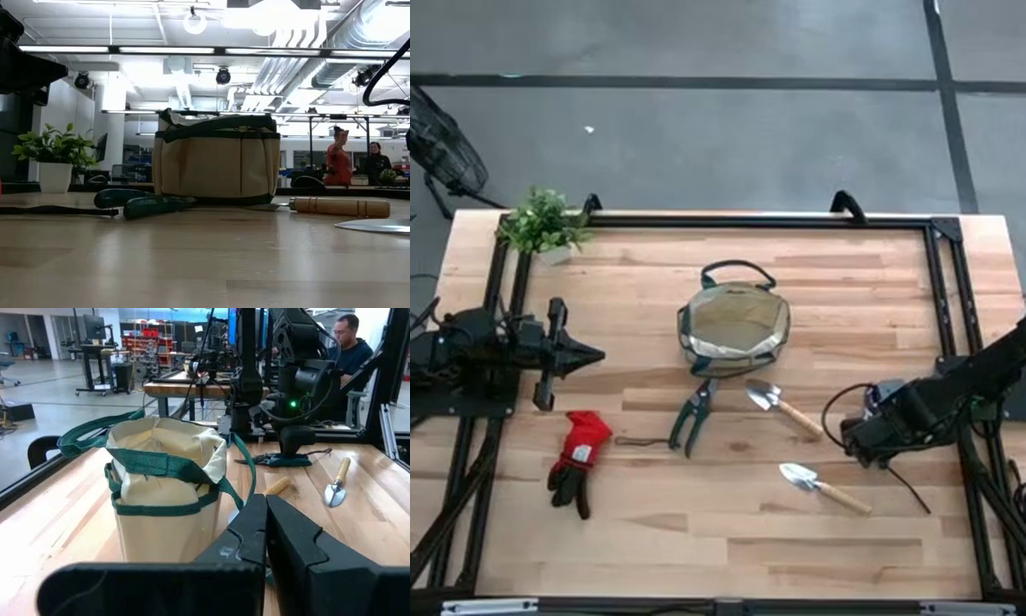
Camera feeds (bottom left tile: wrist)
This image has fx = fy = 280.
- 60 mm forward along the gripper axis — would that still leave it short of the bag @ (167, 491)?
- yep
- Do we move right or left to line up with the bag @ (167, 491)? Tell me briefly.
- Hmm, left.
